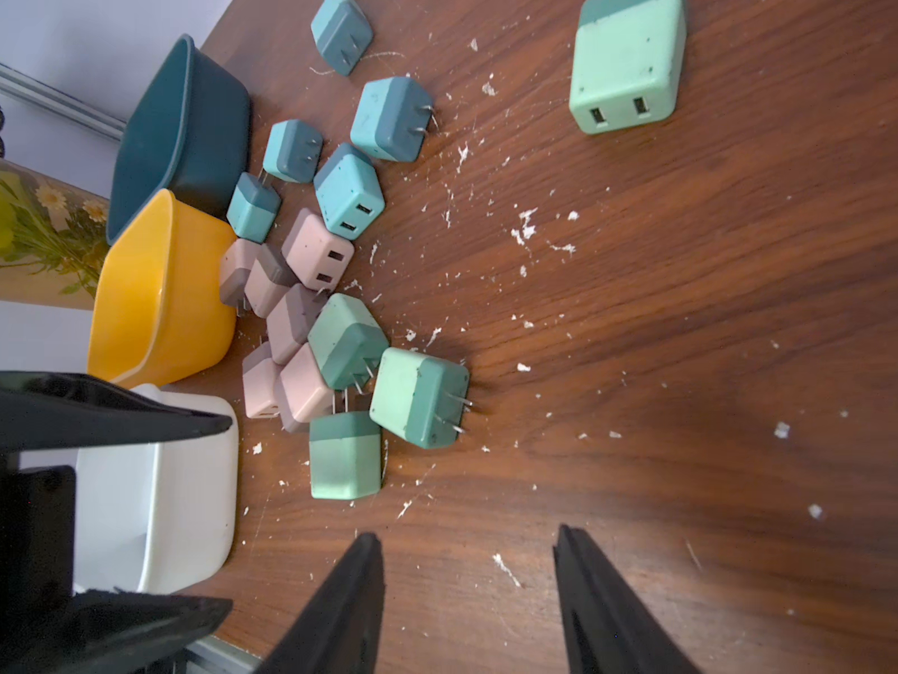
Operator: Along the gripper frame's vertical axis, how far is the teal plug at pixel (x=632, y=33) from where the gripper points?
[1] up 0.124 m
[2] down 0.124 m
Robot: 1
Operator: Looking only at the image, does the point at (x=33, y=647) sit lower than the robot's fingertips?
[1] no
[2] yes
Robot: 2
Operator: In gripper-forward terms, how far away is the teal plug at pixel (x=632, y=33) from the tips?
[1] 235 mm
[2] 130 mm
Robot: 2
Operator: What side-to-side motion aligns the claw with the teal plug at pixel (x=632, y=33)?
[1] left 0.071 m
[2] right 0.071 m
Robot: 2
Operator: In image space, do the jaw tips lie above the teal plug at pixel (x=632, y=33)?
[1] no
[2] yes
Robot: 1
